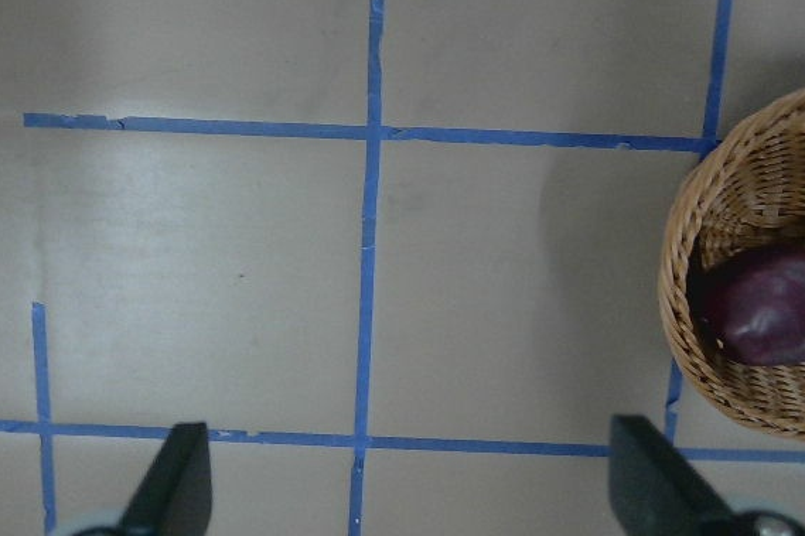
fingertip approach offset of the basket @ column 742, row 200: 30 cm
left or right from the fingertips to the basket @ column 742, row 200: Right
